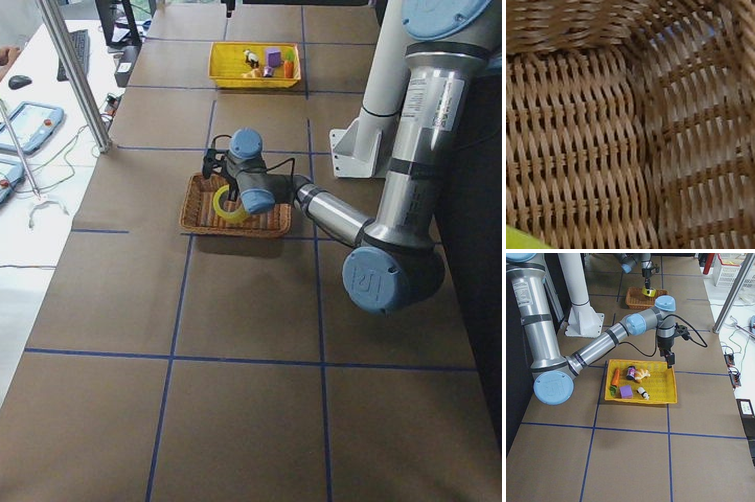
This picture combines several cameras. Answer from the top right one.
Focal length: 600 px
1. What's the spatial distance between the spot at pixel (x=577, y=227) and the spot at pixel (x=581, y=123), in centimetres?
5 centimetres.
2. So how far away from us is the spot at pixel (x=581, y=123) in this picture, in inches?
11 inches.
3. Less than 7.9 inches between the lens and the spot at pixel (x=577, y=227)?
No.
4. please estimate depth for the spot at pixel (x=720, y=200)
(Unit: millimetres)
257 millimetres.
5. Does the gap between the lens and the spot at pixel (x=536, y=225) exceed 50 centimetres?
No.
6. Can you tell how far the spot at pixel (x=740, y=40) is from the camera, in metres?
0.25 metres.
